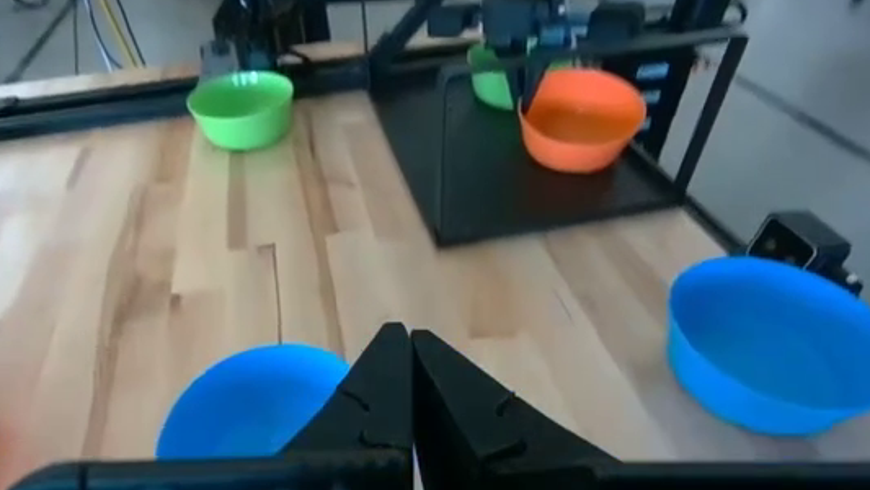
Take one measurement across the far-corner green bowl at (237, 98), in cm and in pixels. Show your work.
True span ≈ 11.6 cm
Edge pixels: (190, 110), (291, 110)
Span in the image = 291 - 190 = 101 px
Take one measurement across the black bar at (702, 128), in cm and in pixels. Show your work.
True span ≈ 13.2 cm
Edge pixels: (679, 186), (740, 37)
Span in the image = sqrt((740 - 679)^2 + (186 - 37)^2) = 161 px
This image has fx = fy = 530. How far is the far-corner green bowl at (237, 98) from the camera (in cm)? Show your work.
Distance from the camera = focal length * true span / span in the image = 530 * 11.6 / 101 = 60.9 cm
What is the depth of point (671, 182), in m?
0.483
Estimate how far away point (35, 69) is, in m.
3.203
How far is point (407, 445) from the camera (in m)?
0.062
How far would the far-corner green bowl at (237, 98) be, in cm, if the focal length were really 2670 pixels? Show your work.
Distance from the camera = focal length * true span / span in the image = 2670 * 11.6 / 101 = 306.7 cm
